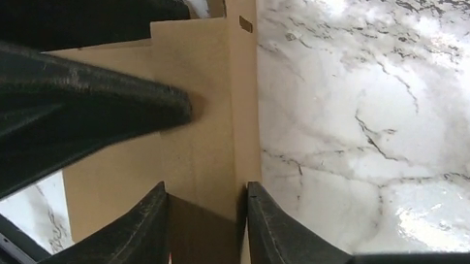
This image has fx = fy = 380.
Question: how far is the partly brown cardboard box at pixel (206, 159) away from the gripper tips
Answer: 2.8 cm

